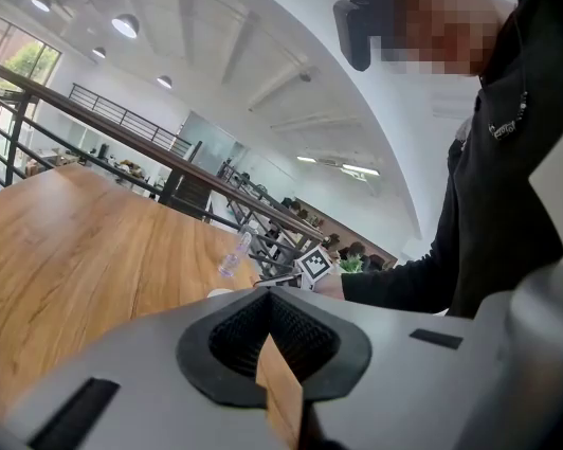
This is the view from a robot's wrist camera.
What is the distance between the camera and the surface at (181, 194)?
A: 11.27 m
B: 6.79 m
C: 4.09 m
D: 2.46 m

C: 4.09 m

From where this photo was taken, how far away is the surface at (398, 203)?
A: 3.63 m
B: 2.45 m

A: 3.63 m

Could you figure out which of the surface at (362, 111) and the surface at (308, 154) is farther away?
A: the surface at (308, 154)
B: the surface at (362, 111)

A: the surface at (308, 154)

Distance from the surface at (264, 83) to the surface at (398, 203)?
A: 4.69 m
B: 1.18 m
C: 2.35 m
D: 0.59 m

A: 4.69 m

Looking at this photo, what's the depth of the surface at (264, 83)?
A: 5.73 m
B: 3.23 m

B: 3.23 m

What's the camera depth reading for the surface at (161, 263)?
A: 0.40 m
B: 0.80 m
C: 0.10 m
D: 0.20 m

A: 0.40 m

Report the point-to-point distance between the surface at (161, 263) and the surface at (318, 264).
A: 0.16 m
B: 0.44 m
C: 0.27 m

B: 0.44 m

